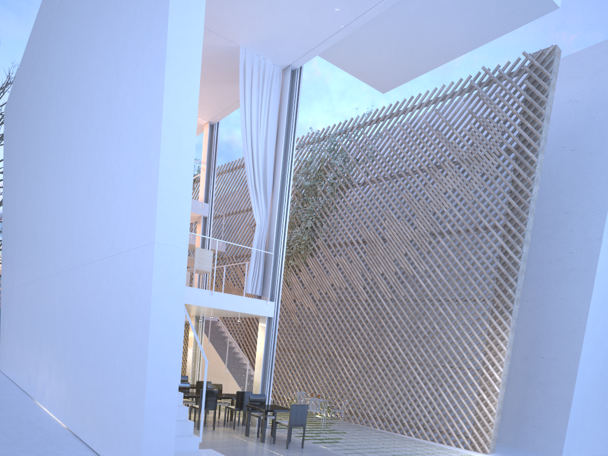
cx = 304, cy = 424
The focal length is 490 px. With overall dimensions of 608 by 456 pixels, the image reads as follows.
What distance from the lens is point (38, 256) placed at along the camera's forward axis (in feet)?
18.2

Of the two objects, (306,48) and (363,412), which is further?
(363,412)

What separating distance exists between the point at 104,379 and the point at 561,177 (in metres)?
5.62

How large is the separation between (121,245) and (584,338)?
196 inches

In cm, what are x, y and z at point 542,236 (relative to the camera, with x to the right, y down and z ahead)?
(289, -228, 591)

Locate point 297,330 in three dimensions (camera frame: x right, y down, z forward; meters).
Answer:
(-0.11, -1.48, 7.67)

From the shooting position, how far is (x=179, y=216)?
268cm

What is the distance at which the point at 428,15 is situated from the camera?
14.2ft

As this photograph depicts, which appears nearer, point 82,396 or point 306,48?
point 82,396

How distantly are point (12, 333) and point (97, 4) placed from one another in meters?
5.05

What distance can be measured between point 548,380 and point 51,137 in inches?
238

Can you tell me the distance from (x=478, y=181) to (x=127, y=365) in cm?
449

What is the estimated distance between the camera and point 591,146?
548 centimetres

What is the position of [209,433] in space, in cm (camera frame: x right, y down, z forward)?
(-93, 9, 483)

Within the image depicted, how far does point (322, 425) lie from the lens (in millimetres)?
6176

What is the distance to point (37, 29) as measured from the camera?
5583 mm

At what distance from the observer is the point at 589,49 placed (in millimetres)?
5489

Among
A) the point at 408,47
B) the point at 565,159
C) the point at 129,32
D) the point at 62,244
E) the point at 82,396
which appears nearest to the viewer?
the point at 129,32

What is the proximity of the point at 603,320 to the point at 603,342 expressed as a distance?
27cm

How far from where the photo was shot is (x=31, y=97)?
232 inches

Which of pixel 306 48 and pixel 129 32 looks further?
pixel 306 48

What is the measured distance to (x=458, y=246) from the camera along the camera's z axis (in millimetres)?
5654

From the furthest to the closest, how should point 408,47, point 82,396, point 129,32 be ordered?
1. point 408,47
2. point 82,396
3. point 129,32
